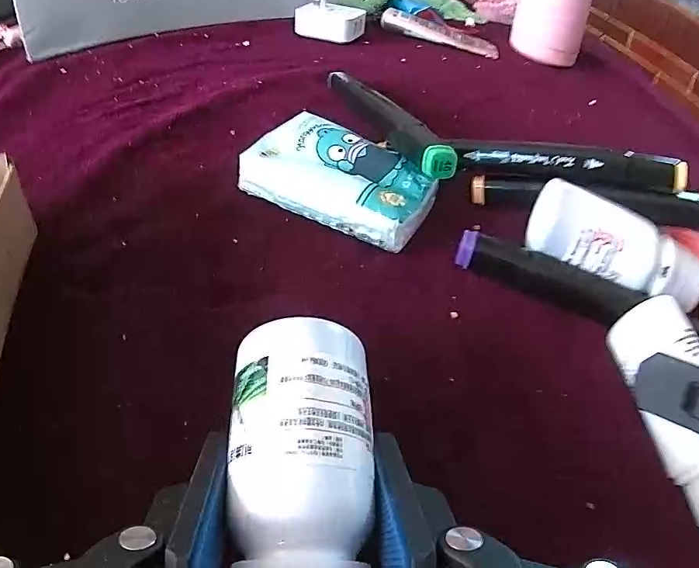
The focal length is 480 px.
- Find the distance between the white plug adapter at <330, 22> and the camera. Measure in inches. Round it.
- roughly 13 inches
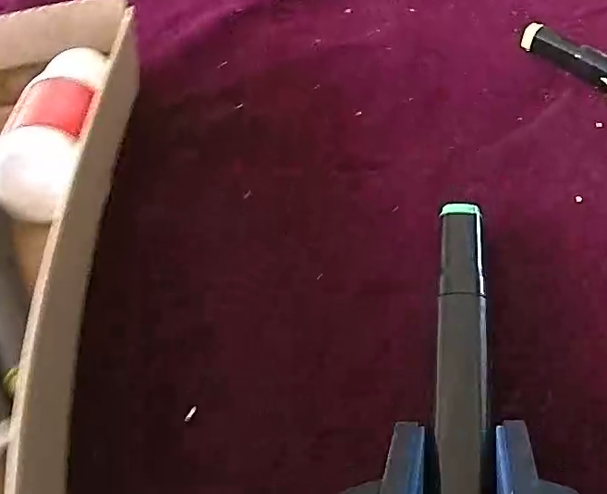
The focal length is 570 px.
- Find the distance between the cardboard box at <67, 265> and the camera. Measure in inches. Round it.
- roughly 5 inches
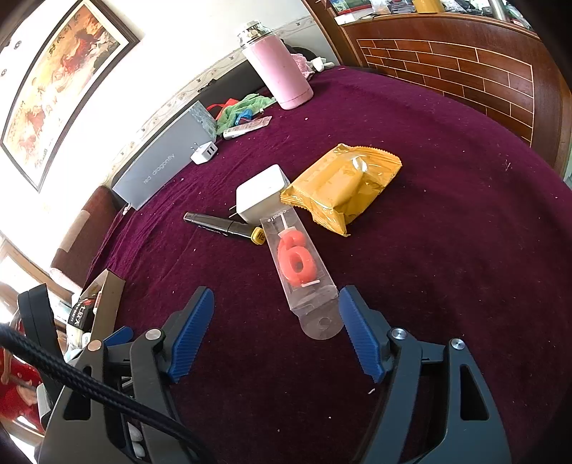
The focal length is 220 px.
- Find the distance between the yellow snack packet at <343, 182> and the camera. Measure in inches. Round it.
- roughly 5 inches
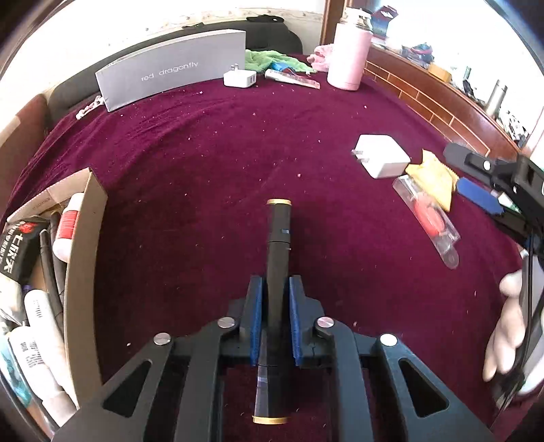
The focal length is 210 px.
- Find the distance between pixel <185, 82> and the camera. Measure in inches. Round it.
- roughly 11 inches
